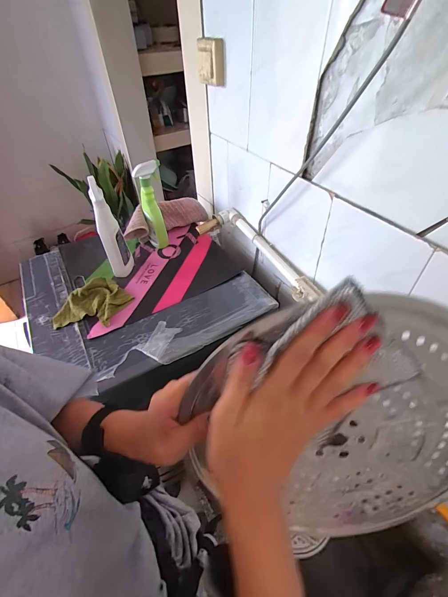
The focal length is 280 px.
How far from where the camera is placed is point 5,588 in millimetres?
166

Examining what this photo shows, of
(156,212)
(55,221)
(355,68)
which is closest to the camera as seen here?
(355,68)

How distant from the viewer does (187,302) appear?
73.7 cm

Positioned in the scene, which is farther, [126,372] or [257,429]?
[126,372]

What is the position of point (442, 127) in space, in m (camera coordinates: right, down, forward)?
(0.277, -0.217, 0.360)

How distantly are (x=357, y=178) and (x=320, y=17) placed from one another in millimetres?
257

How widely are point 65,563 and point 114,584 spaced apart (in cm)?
5.1

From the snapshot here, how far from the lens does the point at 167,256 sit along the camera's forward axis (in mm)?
874

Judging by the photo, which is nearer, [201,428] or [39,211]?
[201,428]

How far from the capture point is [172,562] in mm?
331

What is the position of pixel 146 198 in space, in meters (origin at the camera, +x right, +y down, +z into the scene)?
(-0.216, -0.280, 0.795)

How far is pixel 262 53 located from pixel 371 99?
235 mm

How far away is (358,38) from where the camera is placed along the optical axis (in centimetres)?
40.9

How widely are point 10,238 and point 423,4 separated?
2202mm

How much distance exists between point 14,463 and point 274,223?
2.199 ft

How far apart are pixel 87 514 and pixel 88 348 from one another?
460 millimetres

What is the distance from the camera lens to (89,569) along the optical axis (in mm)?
210

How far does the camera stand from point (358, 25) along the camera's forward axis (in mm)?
401

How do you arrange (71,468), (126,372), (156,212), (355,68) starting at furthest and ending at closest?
(156,212) → (126,372) → (355,68) → (71,468)

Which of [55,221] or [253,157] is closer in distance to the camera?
[253,157]

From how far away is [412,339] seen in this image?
22.0 cm

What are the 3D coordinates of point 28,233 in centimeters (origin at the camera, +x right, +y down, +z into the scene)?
(-127.3, -42.4, 185.2)

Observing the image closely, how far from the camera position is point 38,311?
0.721 meters
